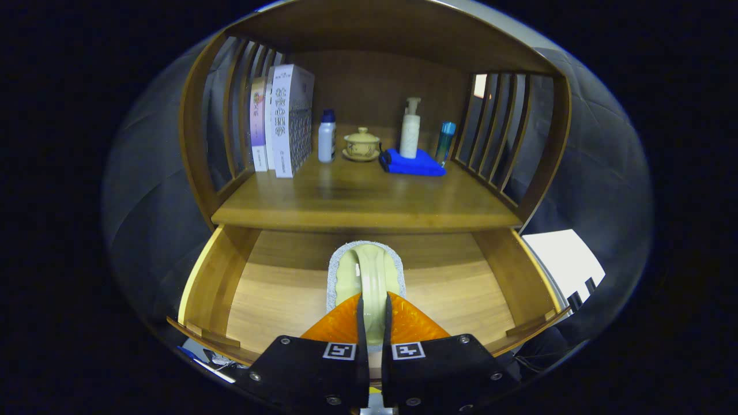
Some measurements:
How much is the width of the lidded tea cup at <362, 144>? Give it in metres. 0.074
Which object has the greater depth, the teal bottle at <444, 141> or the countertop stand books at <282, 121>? teal bottle
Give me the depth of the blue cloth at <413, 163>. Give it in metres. 0.397
